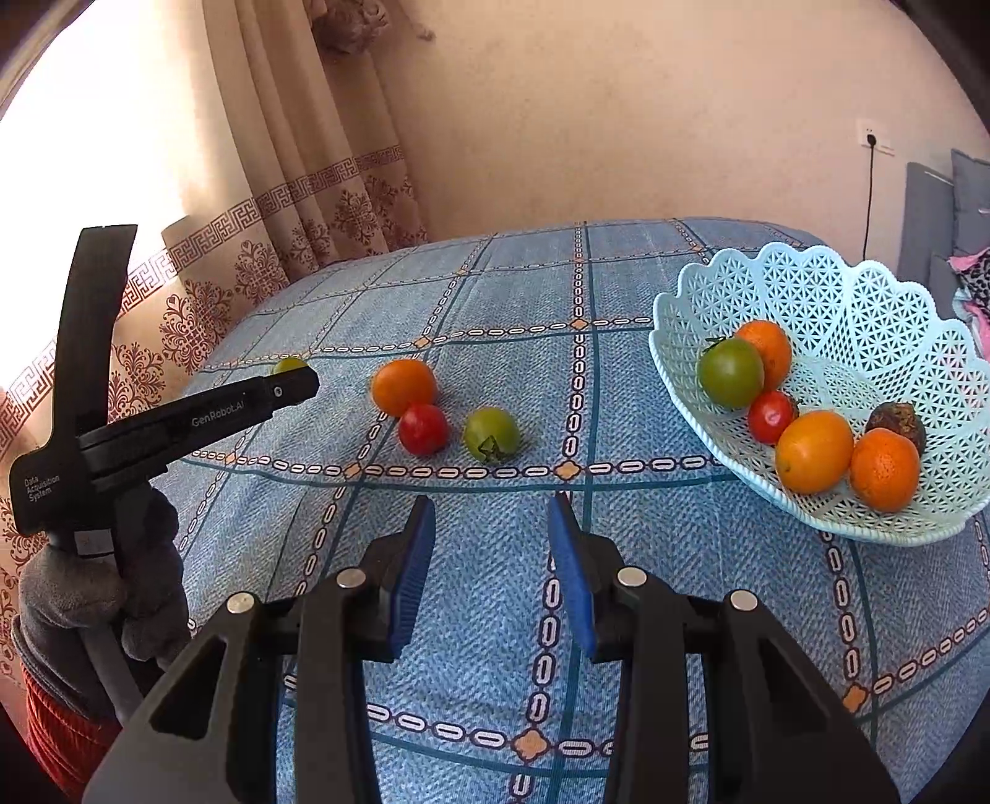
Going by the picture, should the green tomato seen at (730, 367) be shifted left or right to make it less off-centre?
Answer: Left
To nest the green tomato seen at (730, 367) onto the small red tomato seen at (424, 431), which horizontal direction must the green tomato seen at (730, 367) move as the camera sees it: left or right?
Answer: Left
